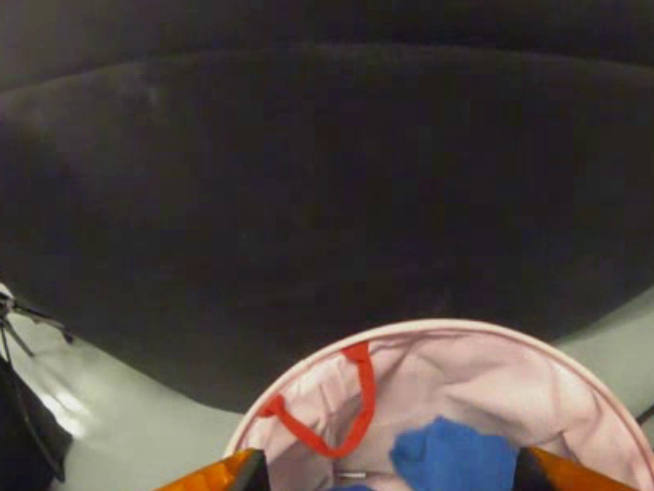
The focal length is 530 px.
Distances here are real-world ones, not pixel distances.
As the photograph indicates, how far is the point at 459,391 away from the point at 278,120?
379 millimetres

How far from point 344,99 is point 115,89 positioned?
8.83 inches

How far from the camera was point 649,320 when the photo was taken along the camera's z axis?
1002mm

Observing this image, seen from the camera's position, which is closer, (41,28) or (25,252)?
(41,28)

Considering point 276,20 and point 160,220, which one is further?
point 160,220

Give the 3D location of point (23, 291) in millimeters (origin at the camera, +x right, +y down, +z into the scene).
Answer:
(-429, 71, 633)

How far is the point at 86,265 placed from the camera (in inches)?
23.91

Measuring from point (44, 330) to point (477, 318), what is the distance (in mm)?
955

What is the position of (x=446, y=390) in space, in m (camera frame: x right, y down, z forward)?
(0.130, 0.183, 0.541)

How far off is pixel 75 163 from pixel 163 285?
8.77 inches

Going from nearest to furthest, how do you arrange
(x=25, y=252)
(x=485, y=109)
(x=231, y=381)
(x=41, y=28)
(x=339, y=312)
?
(x=41, y=28), (x=485, y=109), (x=25, y=252), (x=339, y=312), (x=231, y=381)

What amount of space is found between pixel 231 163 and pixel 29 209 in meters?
0.252

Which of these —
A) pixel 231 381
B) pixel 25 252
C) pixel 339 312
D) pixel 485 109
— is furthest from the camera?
pixel 231 381

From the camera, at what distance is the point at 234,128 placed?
1.629 ft

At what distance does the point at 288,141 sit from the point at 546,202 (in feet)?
1.087

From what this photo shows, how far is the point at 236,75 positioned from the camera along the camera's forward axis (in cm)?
45.5

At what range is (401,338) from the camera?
1.610ft

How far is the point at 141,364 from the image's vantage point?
781mm

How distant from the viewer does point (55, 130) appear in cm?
46.4

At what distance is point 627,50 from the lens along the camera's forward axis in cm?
44.7

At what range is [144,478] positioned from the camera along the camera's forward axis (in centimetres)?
83.0

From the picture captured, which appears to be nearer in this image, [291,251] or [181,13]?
[181,13]

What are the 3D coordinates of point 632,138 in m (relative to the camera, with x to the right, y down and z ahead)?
(0.356, -0.147, 0.520)
